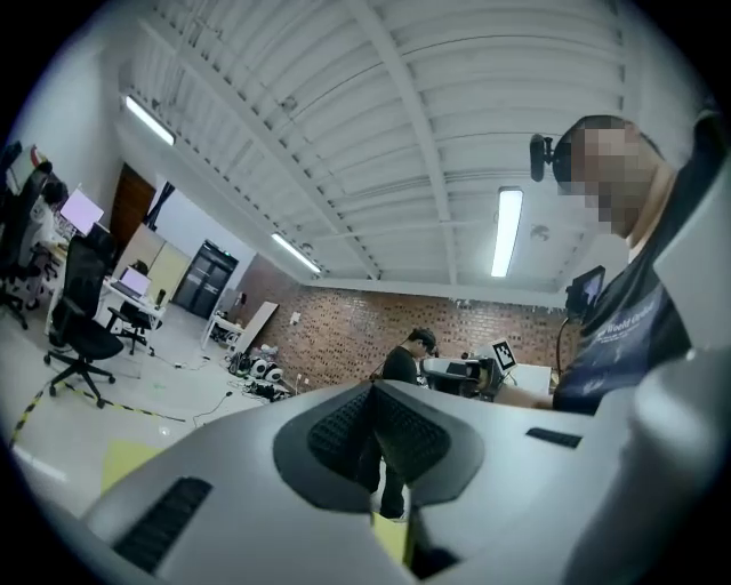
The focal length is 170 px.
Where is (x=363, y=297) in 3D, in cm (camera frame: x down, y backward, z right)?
(5.6, -351.3, -11.3)

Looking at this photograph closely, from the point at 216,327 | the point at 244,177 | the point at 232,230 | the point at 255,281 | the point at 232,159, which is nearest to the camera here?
the point at 232,159

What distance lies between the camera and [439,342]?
2454mm

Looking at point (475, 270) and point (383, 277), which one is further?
point (383, 277)

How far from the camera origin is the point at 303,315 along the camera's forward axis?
410.0cm

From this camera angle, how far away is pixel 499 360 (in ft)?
0.86

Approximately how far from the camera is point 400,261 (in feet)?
9.93

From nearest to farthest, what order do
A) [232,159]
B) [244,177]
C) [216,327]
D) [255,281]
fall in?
1. [232,159]
2. [244,177]
3. [216,327]
4. [255,281]

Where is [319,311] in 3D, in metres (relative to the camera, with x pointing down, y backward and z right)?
(0.383, -3.920, -1.166)

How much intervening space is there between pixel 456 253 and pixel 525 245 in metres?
0.96

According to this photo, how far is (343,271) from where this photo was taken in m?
4.05

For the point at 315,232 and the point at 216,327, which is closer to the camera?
the point at 315,232

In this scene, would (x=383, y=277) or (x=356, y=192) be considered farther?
(x=383, y=277)

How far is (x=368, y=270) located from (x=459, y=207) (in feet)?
6.47

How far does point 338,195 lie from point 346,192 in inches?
5.60

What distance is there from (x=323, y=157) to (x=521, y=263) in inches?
113.74

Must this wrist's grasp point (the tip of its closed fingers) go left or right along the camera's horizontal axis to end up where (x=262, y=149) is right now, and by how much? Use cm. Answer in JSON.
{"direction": "left", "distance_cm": 120.6}

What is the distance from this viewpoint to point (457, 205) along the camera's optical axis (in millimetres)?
1691

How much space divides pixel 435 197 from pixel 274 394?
3.65m

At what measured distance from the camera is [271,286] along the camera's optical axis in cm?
555.8

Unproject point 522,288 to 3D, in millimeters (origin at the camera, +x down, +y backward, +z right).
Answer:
(-103, -2209, 2425)

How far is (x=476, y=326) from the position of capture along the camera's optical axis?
2.29 metres

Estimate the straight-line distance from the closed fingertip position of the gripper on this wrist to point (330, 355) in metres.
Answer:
3.40

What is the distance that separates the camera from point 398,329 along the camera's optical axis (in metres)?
2.86

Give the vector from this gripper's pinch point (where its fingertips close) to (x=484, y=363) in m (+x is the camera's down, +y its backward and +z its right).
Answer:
(0.069, -0.151, 0.196)

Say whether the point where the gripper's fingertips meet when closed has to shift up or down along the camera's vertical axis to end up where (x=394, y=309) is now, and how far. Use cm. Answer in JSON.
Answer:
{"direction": "down", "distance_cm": 20.1}

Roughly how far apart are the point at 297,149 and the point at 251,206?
70.01 inches
